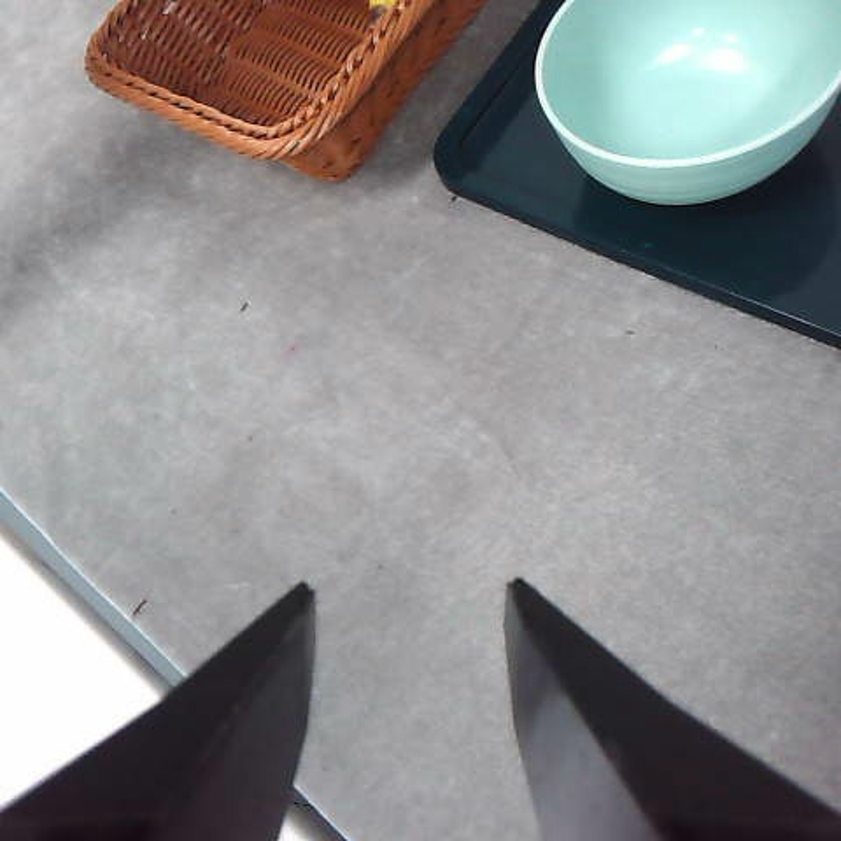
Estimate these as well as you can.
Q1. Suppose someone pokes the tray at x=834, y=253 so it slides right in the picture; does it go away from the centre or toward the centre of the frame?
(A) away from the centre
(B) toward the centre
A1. (A)

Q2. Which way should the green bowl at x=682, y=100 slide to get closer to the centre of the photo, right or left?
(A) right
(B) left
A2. (B)

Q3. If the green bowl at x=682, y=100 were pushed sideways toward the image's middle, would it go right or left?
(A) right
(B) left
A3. (B)

